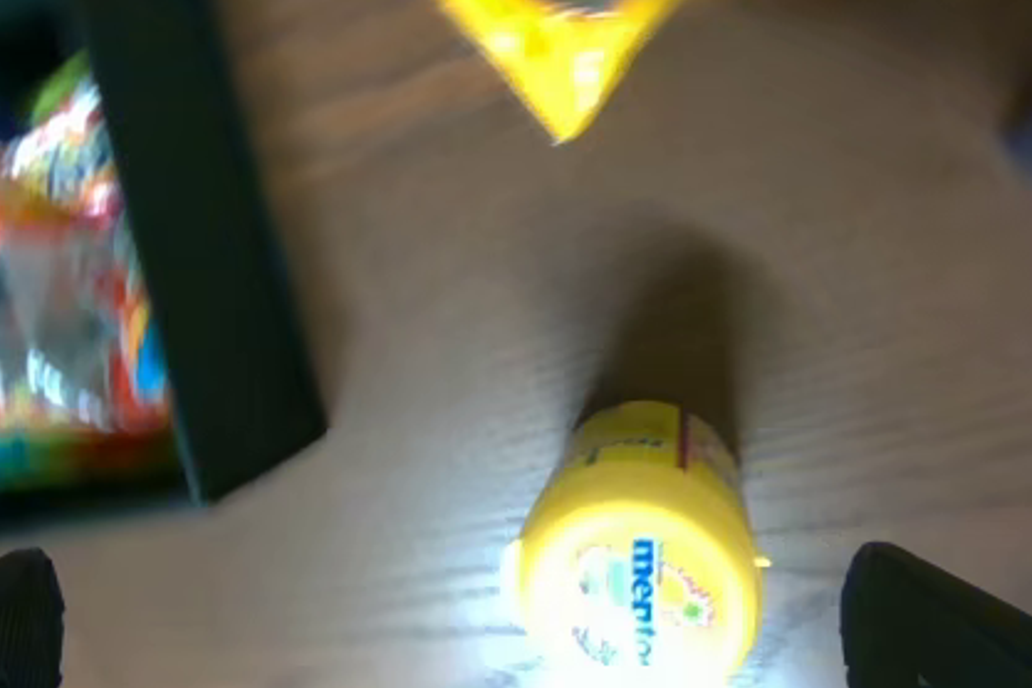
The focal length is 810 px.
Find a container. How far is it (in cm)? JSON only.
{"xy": [634, 555], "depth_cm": 17.4}
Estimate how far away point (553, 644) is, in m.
0.18
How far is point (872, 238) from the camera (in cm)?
23.6
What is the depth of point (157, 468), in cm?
26.6
